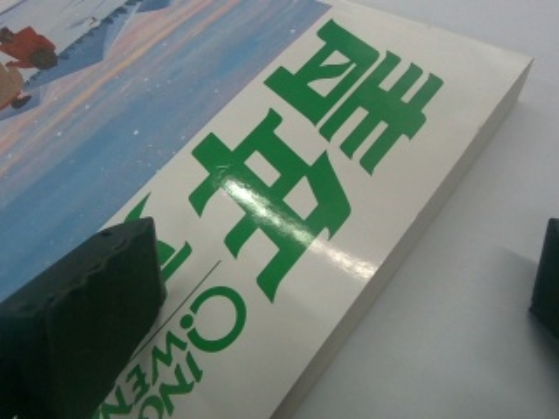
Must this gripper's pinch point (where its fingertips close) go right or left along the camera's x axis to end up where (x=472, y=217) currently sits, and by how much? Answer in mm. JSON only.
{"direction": "right", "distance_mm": 36}

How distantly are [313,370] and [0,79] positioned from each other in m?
0.175

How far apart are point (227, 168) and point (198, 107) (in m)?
0.030

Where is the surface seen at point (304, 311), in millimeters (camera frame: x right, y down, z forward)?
(6, 23, 86)

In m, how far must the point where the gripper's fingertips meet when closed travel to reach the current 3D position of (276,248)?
0.025

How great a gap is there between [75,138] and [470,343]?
0.457 feet

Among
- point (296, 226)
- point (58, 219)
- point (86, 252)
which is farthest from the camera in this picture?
point (58, 219)

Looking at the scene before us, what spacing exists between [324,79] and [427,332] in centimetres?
8.2

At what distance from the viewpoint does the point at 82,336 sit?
63 millimetres

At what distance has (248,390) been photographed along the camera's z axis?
0.082 m

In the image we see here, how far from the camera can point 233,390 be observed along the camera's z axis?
83 millimetres

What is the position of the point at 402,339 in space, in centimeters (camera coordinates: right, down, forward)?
(3.1, 3.3, 9.4)

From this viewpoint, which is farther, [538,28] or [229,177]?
[538,28]

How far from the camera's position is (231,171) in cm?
11.2

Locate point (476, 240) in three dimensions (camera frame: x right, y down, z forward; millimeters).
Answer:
(55, 8, 101)

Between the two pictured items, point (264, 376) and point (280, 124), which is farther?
point (280, 124)

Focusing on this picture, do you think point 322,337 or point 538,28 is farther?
point 538,28

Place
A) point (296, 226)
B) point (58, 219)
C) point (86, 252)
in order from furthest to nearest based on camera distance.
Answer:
point (58, 219) > point (296, 226) > point (86, 252)

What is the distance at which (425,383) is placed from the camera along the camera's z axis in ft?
0.287

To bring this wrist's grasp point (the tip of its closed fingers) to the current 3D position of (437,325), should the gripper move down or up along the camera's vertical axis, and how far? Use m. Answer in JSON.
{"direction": "down", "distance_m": 0.023}

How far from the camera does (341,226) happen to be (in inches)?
3.72

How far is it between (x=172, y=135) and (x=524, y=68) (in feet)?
0.359

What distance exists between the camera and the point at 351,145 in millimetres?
106

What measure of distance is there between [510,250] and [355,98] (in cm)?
6.2

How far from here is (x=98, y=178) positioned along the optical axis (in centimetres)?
12.5

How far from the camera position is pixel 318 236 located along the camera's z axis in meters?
0.095

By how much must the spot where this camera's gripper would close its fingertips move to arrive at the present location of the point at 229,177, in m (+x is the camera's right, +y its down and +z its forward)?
(-0.033, -0.016, 0.000)
